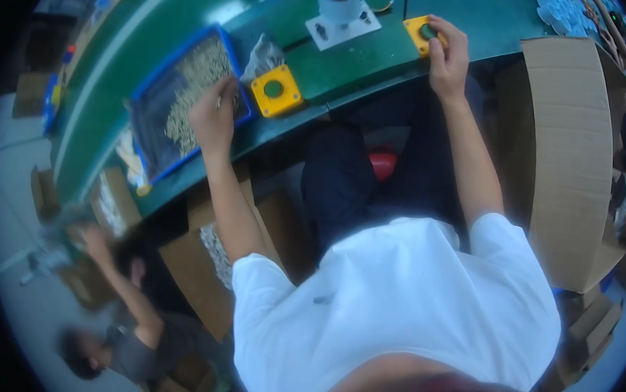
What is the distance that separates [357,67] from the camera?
0.28 meters

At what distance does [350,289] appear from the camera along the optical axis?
31.8cm

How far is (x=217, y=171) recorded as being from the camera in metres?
0.35

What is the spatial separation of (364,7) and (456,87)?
0.623 ft

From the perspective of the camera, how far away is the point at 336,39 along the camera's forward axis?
10.49 inches

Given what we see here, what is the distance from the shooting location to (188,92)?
1.275 feet

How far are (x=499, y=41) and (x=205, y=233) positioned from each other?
1244mm

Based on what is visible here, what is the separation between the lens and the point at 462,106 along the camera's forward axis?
0.29 metres

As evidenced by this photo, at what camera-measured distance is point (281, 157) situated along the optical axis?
113.6 cm

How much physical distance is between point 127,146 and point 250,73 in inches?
16.55

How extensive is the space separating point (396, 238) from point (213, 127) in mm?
363

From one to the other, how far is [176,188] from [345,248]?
41.2cm

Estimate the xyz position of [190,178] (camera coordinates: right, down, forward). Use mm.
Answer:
(-280, -38, 458)

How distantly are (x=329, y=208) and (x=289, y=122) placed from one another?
0.675 ft

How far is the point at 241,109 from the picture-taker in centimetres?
37.3

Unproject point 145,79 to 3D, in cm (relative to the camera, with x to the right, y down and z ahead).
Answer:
(-44.0, -29.3, 40.2)

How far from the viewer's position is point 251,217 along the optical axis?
438mm

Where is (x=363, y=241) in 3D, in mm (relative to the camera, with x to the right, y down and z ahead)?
(97, 89, 429)
